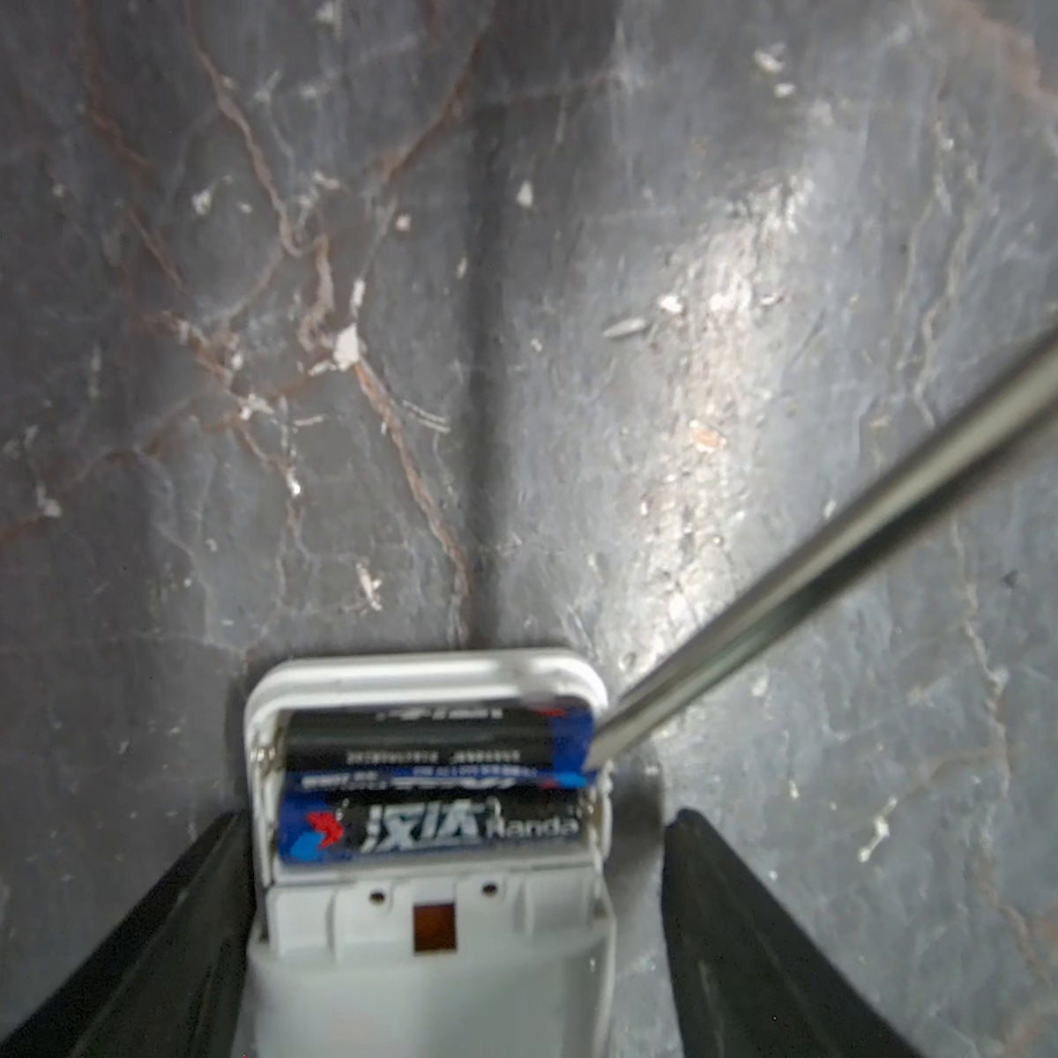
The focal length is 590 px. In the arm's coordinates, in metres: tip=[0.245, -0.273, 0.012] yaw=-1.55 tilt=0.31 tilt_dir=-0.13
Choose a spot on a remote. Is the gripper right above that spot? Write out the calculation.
Remote: at (423, 971)
Spot straight below the gripper: (449, 853)
Error right in the picture ≈ -0.004 m
Error up in the picture ≈ -0.006 m
Picture right, in the arm's axes = (cos(yaw), sin(yaw)) = (cos(-1.55), sin(-1.55)) = (0.021, -1.000)
Picture up, in the arm's axes = (-sin(yaw), cos(yaw)) = (1.000, 0.021)
Move = error right × picture right + error up × picture up = -0.004 × (0.021, -1.000) + (-0.006) × (1.000, 0.021) = (-0.006, 0.004) m
Goal = tip + move = (0.245, -0.273) + (-0.006, 0.004) = (0.239, -0.269) m
Length of the move = √((-0.006)² + 0.004²) = 0.007 m
Lined up (within 0.02 m)? 0.007 < 0.02, so yes
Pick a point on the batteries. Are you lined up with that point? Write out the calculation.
Batteries: at (432, 787)
Spot straight below the gripper: (449, 853)
Error right in the picture ≈ -0.003 m
Error up in the picture ≈ 0.017 m
Picture right, in the arm's axes = (cos(yaw), sin(yaw)) = (cos(-1.55), sin(-1.55)) = (0.021, -1.000)
Picture up, in the arm's axes = (-sin(yaw), cos(yaw)) = (1.000, 0.021)
Move = error right × picture right + error up × picture up = -0.003 × (0.021, -1.000) + 0.017 × (1.000, 0.021) = (0.017, 0.003) m
Goal = tip + move = (0.245, -0.273) + (0.017, 0.003) = (0.262, -0.270) m
Length of the move = √(0.017² + 0.003²) = 0.017 m
Lined up (within 0.02 m)? 0.017 < 0.02, so yes
